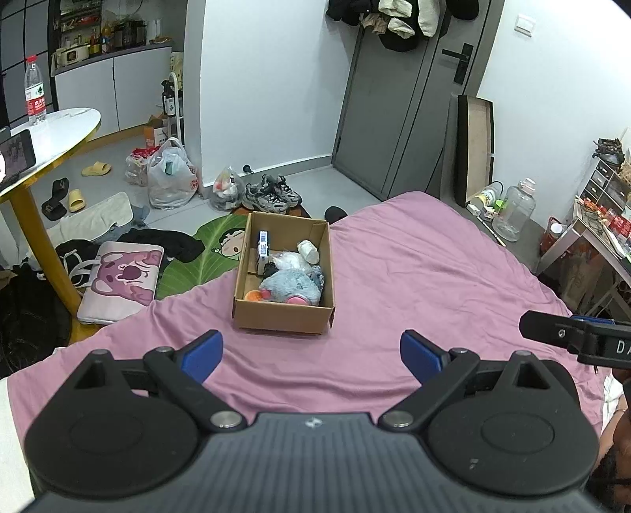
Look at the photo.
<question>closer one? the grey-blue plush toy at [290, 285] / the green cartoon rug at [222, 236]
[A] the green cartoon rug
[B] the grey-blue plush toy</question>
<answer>B</answer>
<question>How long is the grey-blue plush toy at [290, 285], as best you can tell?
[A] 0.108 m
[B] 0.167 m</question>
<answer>A</answer>
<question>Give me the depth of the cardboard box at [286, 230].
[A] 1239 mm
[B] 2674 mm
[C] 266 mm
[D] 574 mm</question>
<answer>D</answer>
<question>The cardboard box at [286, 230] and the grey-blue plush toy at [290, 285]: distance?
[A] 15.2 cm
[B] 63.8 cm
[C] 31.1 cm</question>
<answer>A</answer>
